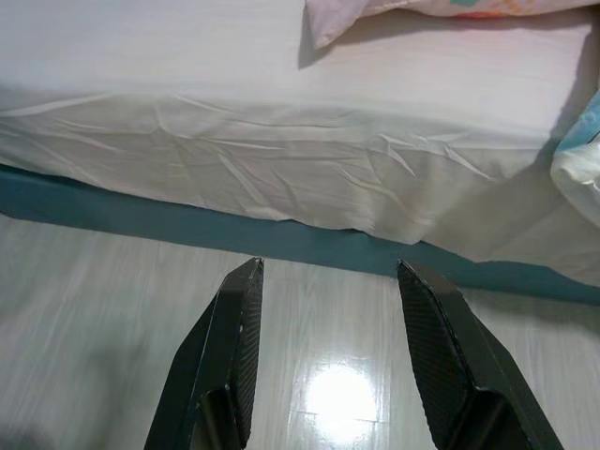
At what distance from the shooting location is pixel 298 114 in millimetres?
473

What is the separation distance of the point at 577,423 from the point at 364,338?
418 millimetres

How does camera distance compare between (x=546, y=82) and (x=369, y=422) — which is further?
(x=369, y=422)

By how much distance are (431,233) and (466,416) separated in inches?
21.53

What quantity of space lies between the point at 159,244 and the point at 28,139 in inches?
13.13

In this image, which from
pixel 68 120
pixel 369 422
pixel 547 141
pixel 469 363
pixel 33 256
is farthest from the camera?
pixel 33 256

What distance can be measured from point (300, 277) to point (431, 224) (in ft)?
1.091

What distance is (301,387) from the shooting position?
2.298 feet

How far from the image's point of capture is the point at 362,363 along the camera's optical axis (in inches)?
28.91

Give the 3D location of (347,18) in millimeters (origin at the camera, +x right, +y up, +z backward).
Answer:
(53, 234, -438)

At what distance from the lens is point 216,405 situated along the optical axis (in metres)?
0.067

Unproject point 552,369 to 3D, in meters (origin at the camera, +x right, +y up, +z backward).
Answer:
(0.503, -0.296, -0.765)

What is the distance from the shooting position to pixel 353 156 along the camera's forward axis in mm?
489

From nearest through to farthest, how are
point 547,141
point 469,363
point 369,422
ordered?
1. point 469,363
2. point 547,141
3. point 369,422

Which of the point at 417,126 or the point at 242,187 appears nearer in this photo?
the point at 417,126

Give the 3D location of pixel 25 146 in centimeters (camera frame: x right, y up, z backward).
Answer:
(-41.2, 11.2, -57.1)

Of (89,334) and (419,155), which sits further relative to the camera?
(89,334)

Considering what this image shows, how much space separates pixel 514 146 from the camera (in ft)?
1.413

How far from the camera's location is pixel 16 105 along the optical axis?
510mm

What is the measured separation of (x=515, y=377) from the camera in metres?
0.068

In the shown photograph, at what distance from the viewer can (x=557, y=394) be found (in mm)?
741

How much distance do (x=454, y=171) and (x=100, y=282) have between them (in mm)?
713

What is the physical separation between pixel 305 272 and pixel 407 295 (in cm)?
71.9
